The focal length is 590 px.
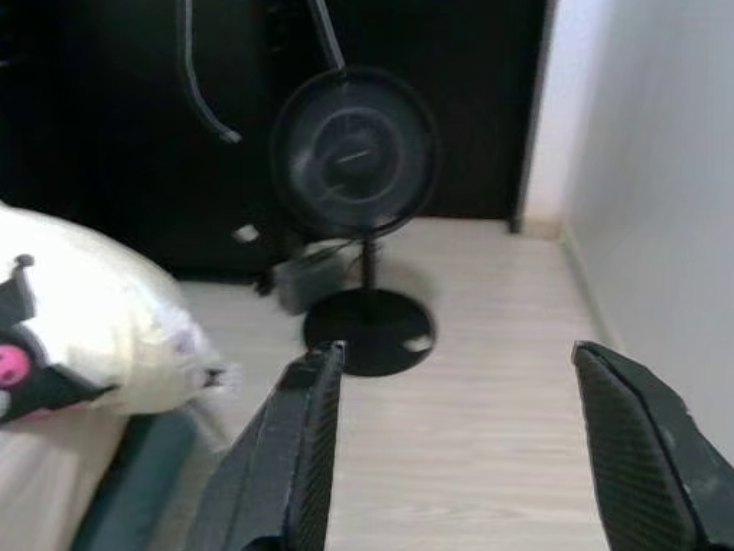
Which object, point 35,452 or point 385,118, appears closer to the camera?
point 35,452

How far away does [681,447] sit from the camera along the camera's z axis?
74mm

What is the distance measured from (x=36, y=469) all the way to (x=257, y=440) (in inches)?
26.85

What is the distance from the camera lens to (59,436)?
678 millimetres

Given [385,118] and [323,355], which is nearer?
[323,355]

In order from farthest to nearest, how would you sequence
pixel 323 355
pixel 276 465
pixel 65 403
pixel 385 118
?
pixel 385 118 → pixel 65 403 → pixel 323 355 → pixel 276 465

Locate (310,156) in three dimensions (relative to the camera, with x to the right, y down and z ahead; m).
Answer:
(-0.110, -0.234, 1.169)

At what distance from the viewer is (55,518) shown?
670mm

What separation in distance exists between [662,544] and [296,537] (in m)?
0.046

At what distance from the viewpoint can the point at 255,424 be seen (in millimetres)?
83

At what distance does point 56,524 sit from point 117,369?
190mm

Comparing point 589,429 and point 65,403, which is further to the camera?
point 65,403

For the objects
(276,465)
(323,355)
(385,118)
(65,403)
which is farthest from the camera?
(385,118)

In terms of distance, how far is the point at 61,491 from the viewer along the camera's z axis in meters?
0.679

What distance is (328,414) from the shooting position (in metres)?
0.092

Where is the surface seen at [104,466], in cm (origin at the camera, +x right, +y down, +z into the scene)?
(-34.5, 25.2, 79.0)

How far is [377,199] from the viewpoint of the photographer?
118.9cm

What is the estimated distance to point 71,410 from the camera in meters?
0.695

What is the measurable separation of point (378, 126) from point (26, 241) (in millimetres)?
666

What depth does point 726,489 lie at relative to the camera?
0.068 m

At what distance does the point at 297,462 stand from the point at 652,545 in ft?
0.157

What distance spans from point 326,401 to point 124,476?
2.971 ft

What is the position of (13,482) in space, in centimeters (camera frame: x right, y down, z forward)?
(-35.8, 21.1, 61.5)
